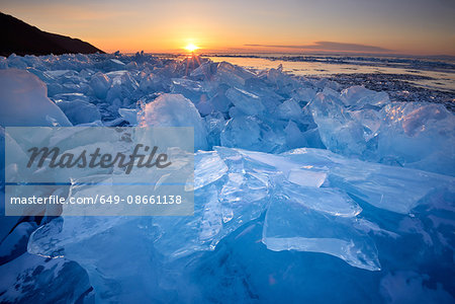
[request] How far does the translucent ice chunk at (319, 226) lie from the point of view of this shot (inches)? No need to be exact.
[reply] It's roughly 37 in from the lens.
